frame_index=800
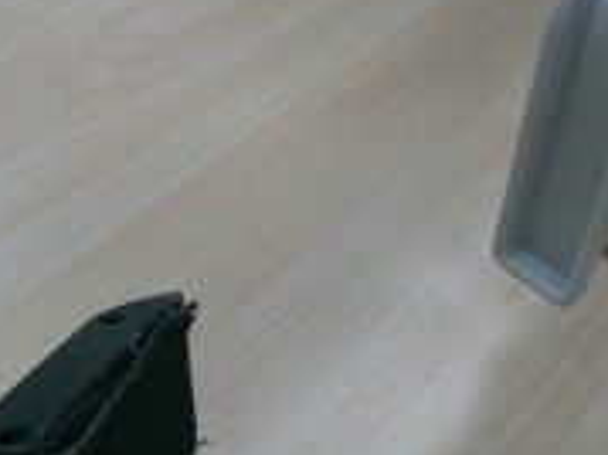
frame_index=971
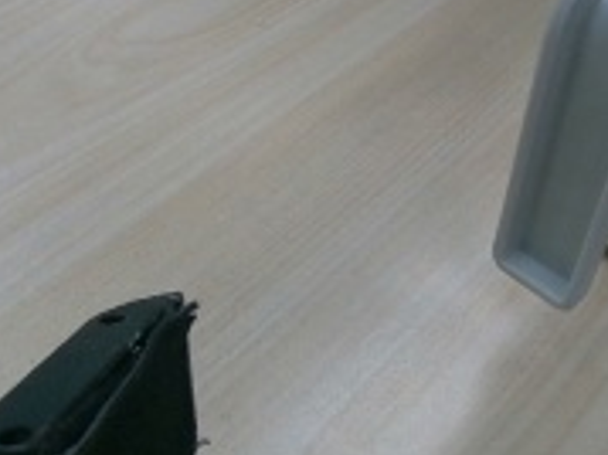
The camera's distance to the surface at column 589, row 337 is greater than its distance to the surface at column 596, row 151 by 45 mm.
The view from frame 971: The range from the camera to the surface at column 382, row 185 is 211 mm.
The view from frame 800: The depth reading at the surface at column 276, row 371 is 173 mm.
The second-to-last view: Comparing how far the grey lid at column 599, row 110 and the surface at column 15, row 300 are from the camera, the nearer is the grey lid at column 599, row 110.
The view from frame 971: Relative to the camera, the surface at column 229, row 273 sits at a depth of 194 mm.
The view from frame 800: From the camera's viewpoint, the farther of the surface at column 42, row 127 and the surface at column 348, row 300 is the surface at column 42, row 127.
